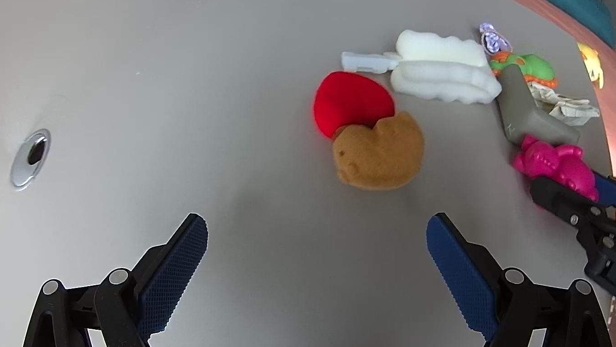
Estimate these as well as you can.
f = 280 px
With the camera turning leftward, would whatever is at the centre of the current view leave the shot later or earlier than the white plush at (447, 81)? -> later
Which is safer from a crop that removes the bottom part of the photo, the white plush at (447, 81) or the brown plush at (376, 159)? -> the white plush
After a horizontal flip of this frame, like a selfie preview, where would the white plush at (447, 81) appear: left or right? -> left
